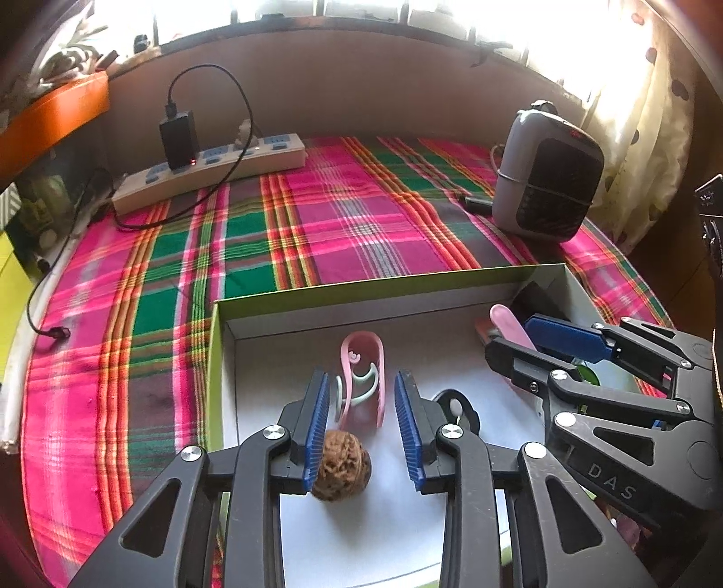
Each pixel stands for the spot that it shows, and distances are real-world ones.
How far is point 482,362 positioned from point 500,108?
55.4cm

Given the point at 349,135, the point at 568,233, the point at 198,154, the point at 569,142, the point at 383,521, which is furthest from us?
the point at 349,135

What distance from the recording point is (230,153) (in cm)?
27.4

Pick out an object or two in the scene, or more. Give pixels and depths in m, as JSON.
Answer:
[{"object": "walnut", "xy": [340, 470], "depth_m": 0.091}, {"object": "green-walled box", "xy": [362, 289], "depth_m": 0.147}, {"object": "pink clip", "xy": [362, 375], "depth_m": 0.133}]

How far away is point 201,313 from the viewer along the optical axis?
16.0cm

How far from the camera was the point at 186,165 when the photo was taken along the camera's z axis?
25.6 cm

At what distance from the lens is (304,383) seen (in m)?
0.139

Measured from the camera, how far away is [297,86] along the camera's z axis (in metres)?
0.327

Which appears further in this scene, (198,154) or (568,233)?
(198,154)

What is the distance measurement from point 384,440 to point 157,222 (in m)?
0.286

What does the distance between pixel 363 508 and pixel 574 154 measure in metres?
0.306

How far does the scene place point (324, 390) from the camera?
0.333 ft

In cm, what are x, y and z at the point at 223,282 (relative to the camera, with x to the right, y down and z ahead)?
(-9.6, -1.7, 17.7)

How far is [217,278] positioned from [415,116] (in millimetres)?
444

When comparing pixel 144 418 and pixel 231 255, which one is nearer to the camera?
pixel 144 418

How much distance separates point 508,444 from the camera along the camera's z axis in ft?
0.406

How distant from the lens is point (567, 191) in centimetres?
19.5

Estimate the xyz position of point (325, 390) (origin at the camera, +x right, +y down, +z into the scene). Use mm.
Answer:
(-14, 32, 104)
